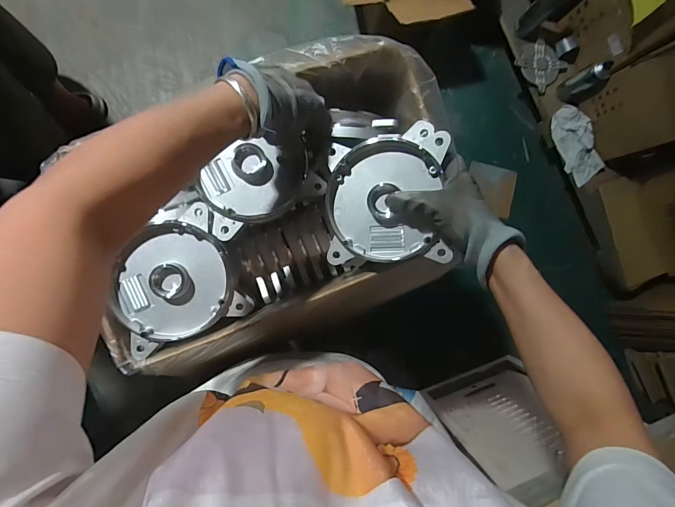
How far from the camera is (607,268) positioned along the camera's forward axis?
148.0cm

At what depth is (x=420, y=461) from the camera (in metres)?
0.237

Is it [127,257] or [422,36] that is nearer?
[127,257]

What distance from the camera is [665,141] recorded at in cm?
115.6

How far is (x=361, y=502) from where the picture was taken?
198mm

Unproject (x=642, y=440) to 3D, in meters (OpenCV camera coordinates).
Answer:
(0.244, 0.150, 0.291)

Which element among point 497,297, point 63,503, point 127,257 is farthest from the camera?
point 127,257

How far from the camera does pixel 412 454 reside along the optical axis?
24.4 cm

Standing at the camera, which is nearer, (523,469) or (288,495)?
(288,495)

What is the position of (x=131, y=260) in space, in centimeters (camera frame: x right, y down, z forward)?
(-24.6, 0.9, 43.4)

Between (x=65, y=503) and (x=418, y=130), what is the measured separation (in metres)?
0.437

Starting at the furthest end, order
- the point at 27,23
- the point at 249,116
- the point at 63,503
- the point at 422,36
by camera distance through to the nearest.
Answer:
the point at 422,36, the point at 27,23, the point at 249,116, the point at 63,503

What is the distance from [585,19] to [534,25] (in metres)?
0.192

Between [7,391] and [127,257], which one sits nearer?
[7,391]

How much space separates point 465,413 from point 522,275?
0.868 meters

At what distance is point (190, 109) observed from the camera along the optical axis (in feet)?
0.915

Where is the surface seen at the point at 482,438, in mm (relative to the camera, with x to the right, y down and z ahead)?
(369, 471, 927)

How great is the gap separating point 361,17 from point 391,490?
165.7 cm

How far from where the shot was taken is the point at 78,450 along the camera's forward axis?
0.166 metres

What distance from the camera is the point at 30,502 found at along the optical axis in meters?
0.132

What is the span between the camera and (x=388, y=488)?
19.7 cm

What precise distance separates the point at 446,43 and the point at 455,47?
0.127ft

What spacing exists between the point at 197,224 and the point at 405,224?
0.810 ft
